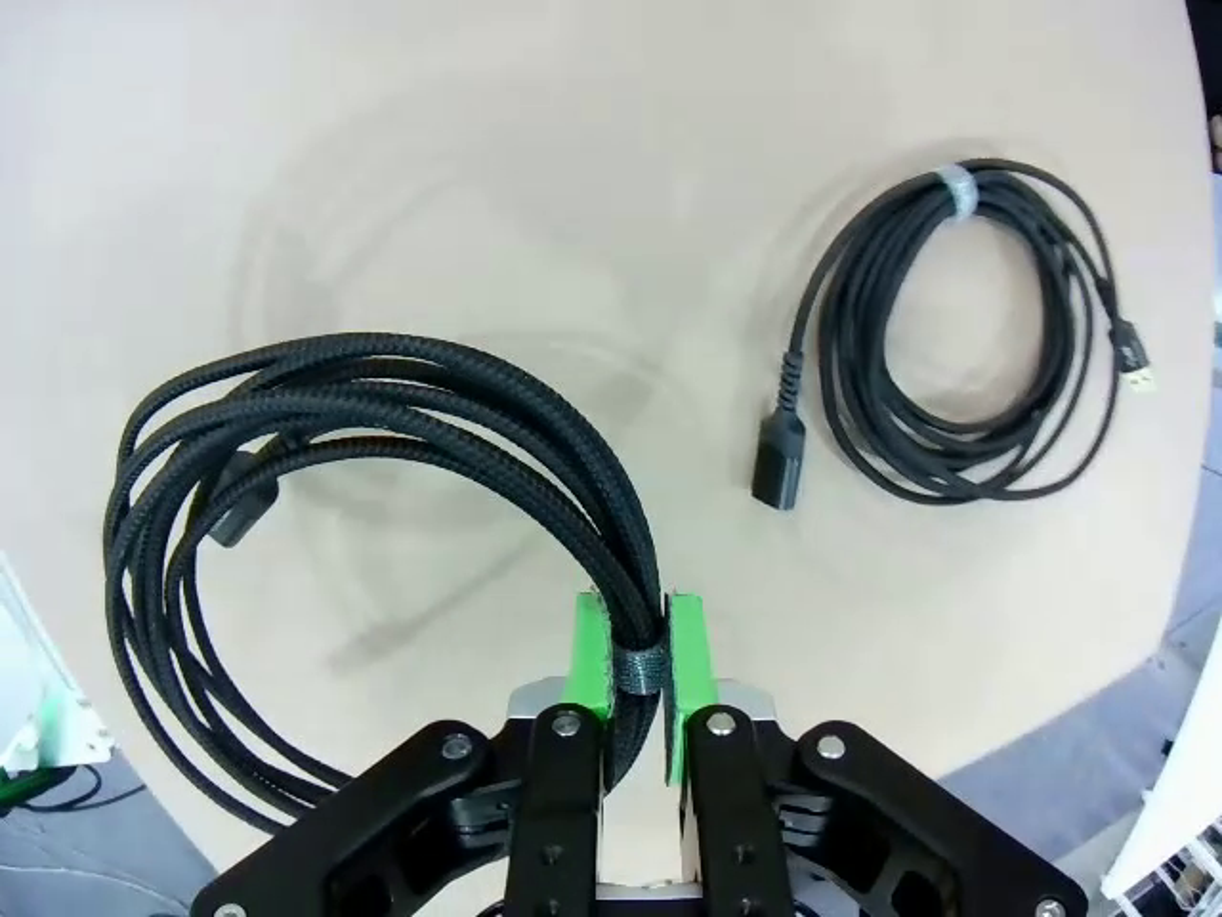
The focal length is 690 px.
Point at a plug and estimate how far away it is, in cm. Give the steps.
Position in the image: (783, 434)
Endpoints: (771, 506), (786, 409)
Span in pixels = sqrt((786 - 771)**2 + (506 - 409)**2) = 98 px
True span ~ 3.5 cm
Depth = focal length * true span / span in pixels = 690 * 3.5 / 98 = 24.6 cm
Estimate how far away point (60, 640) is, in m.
0.224
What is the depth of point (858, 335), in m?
0.222
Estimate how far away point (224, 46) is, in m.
0.163
